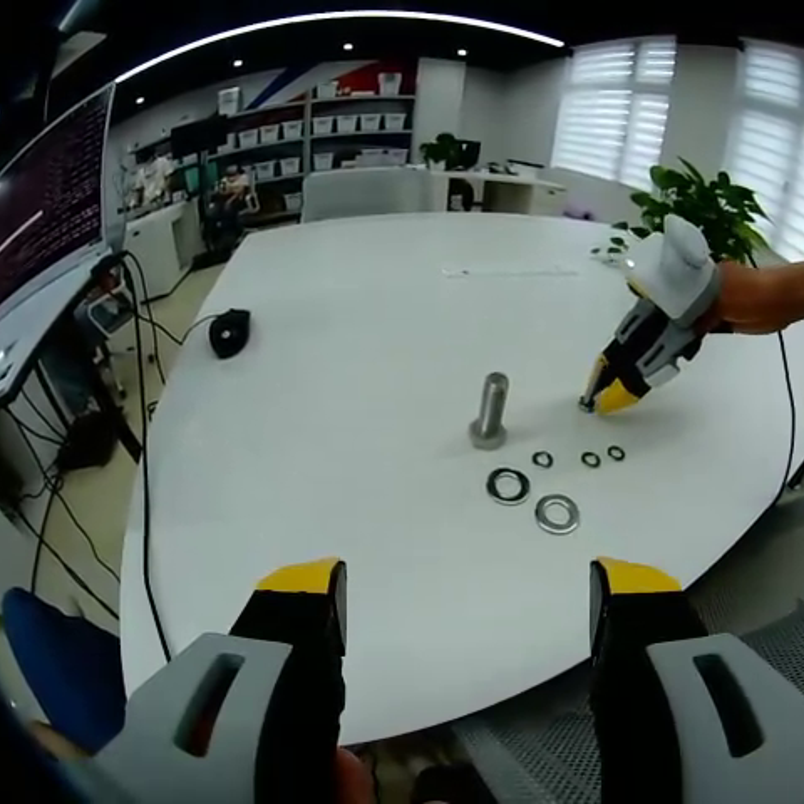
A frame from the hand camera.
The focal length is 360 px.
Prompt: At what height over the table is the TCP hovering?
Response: I'd estimate 11.4cm.

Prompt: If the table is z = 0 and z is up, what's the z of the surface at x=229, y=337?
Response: It's 2.4cm up.

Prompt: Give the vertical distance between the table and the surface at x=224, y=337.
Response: It's 2.6cm up.

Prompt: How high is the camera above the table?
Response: It's 23.5cm up.

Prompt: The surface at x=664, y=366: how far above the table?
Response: It's 9.1cm up.

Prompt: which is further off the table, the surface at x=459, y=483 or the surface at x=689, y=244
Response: It's the surface at x=689, y=244.

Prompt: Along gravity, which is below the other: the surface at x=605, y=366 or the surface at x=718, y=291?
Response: The surface at x=605, y=366 is lower.

